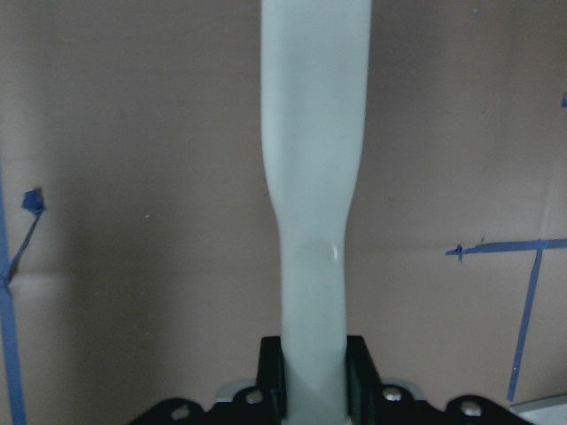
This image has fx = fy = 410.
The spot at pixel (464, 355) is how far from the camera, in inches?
Around 17.2 inches

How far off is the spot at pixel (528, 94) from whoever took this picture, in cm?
Around 38.3 centimetres

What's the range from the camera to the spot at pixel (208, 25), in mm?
Around 302 millimetres

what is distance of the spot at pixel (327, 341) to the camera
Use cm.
Around 14.1 centimetres

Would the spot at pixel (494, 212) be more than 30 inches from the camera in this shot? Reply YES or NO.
NO

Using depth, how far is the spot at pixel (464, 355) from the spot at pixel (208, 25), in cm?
Around 40.4 centimetres

